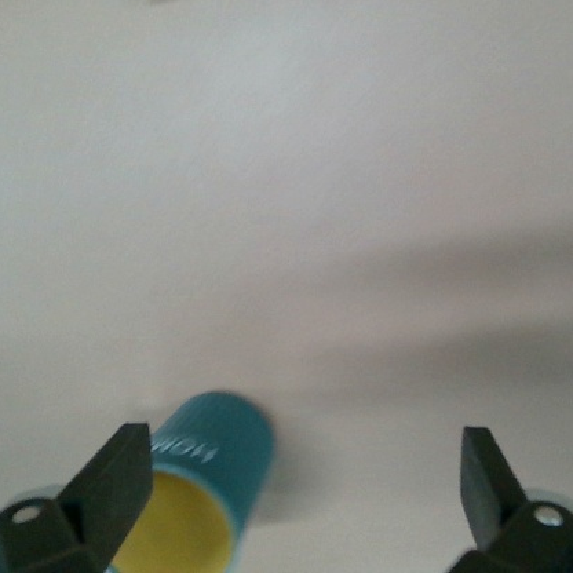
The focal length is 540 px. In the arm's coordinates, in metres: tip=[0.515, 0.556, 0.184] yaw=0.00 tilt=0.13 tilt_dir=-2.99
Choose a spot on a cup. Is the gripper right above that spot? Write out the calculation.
Cup: at (200, 489)
Spot straight below the gripper: (366, 296)
Offset right in the picture: about -0.070 m
Offset up in the picture: about -0.068 m
Picture right, in the arm's axes = (cos(yaw), sin(yaw)) = (cos(0.00), sin(0.00)) = (1.000, 0.000)
Picture up, in the arm's axes = (-sin(yaw), cos(yaw)) = (0.000, 1.000)
Move = offset right * picture right + offset up * picture up = -0.070 * (1.000, 0.000) + (-0.068) * (0.000, 1.000) = (-0.070, -0.068) m
Goal = tip + move = (0.515, 0.556) + (-0.070, -0.068) = (0.445, 0.488) m
Distance to move = sqrt((-0.070)^2 + (-0.068)^2) = 0.098 m
Lined up (within 0.02 m)? 0.098 >= 0.02, so no
